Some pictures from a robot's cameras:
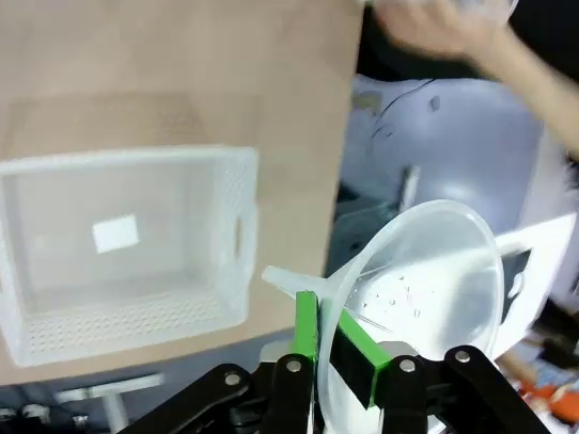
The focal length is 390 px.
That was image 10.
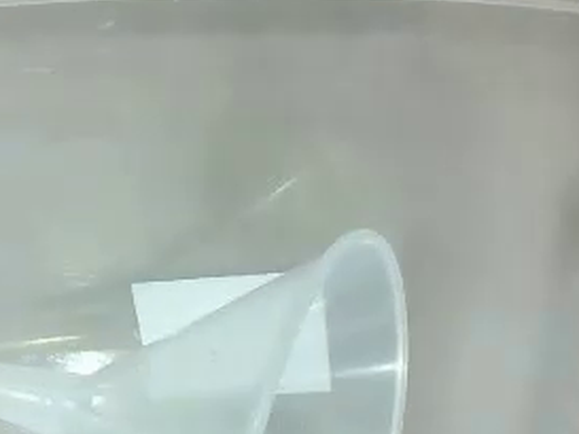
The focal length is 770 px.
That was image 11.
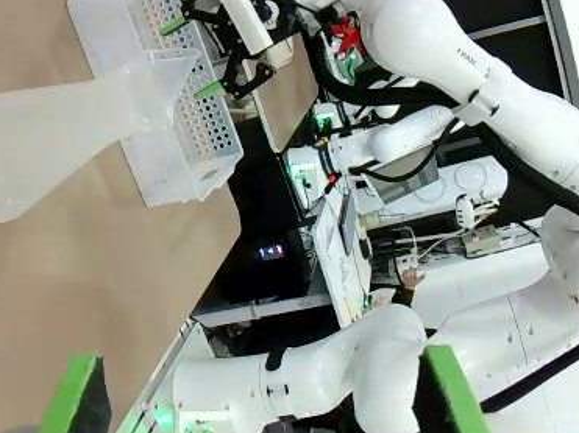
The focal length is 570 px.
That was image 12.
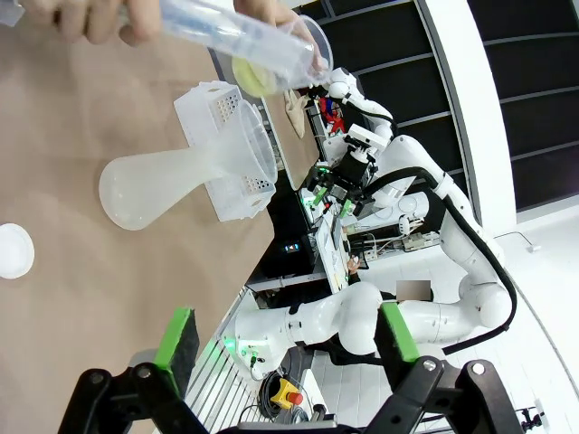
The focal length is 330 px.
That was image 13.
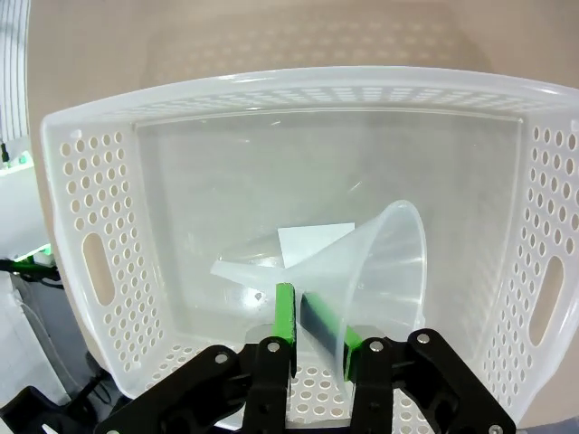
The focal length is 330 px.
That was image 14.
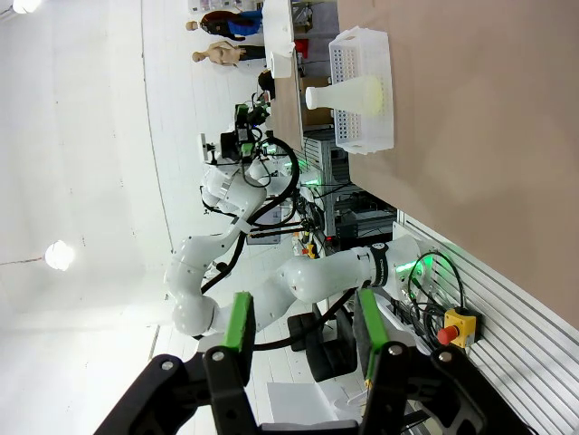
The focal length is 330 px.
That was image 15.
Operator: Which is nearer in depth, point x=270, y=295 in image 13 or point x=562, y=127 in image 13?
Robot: The nearer one is point x=270, y=295 in image 13.
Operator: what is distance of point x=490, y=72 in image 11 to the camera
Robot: Approximately 0.182 m.
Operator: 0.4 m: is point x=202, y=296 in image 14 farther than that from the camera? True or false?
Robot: false
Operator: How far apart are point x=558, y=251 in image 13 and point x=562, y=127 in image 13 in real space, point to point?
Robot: ~1.817 m
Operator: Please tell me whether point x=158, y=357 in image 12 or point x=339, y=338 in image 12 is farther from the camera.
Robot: My answer is point x=339, y=338 in image 12.
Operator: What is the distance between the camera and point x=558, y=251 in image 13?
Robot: 3.041 m.
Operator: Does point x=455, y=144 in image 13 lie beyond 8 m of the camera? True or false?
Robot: false
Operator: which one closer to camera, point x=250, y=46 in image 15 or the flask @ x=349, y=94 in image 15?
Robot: Closer: the flask @ x=349, y=94 in image 15
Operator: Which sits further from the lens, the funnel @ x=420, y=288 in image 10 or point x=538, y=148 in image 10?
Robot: point x=538, y=148 in image 10
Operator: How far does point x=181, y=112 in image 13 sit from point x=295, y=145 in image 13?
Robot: That's roughly 1.419 m.
